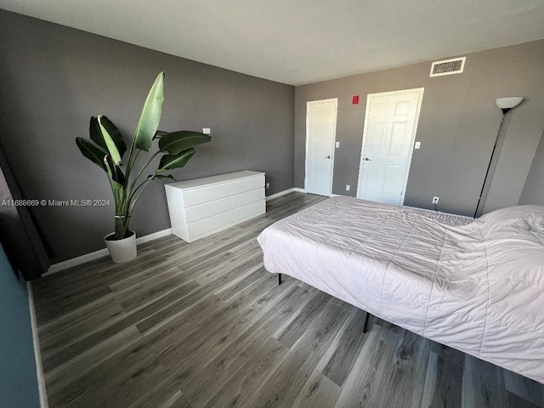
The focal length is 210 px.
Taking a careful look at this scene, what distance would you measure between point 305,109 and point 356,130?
132 cm

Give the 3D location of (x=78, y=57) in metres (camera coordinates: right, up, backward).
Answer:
(-2.00, 1.52, -2.14)

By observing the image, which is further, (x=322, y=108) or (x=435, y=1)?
(x=322, y=108)

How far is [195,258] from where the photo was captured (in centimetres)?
251

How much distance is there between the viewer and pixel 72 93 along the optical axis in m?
2.15

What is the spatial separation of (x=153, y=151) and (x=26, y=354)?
2255 mm

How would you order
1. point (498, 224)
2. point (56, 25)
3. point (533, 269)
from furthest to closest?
point (56, 25)
point (498, 224)
point (533, 269)

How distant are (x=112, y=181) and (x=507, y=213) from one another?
3.49 metres

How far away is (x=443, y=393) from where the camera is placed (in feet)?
3.79

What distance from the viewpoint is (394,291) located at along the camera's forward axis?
1274 millimetres

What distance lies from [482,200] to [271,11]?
3886mm

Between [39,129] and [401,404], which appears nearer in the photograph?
[401,404]

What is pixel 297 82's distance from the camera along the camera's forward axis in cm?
448

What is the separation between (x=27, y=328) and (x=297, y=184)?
4.82 m

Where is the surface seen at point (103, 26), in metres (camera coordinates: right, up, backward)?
(-1.68, 1.76, -2.06)

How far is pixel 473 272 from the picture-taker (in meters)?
1.23

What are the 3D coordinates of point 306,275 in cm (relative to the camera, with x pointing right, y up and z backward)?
(28, -59, -170)

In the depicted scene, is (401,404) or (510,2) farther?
(510,2)

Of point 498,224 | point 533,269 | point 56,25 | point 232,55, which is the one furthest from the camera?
point 232,55

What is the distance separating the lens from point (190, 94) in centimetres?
302

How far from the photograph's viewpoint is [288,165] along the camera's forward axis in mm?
5121

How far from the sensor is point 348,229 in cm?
187

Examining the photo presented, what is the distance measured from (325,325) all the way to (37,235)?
2.70 meters
